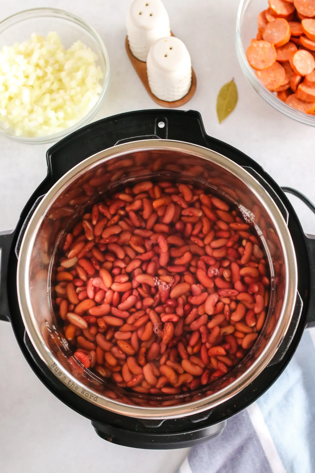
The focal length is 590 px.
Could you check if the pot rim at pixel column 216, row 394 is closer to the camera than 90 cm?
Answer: yes
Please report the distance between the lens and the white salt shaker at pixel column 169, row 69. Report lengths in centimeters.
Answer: It's about 55.6 cm away.
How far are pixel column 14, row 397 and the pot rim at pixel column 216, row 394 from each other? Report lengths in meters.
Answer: Just about 0.235 m.
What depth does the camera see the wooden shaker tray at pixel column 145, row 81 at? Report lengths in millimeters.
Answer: Approximately 613 mm.
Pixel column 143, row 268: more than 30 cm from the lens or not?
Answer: yes
